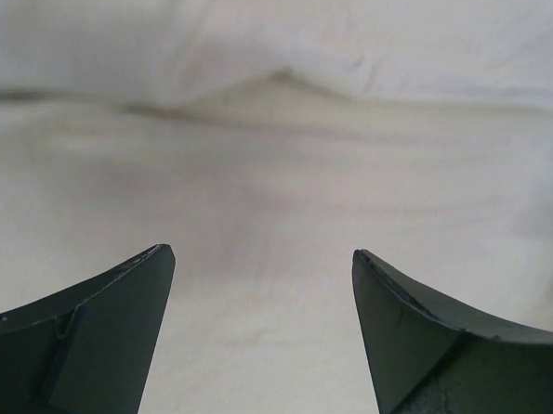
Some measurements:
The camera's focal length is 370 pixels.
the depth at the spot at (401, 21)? ~22.5 cm
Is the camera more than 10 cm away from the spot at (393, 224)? yes
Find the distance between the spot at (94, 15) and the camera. ~16.2 cm
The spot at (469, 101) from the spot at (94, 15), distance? ~24.7 cm
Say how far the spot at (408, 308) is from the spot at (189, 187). ~15.2 cm
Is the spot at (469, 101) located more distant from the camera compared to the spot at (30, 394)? yes
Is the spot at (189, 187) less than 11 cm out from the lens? no
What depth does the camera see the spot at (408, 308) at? ~8.6 cm
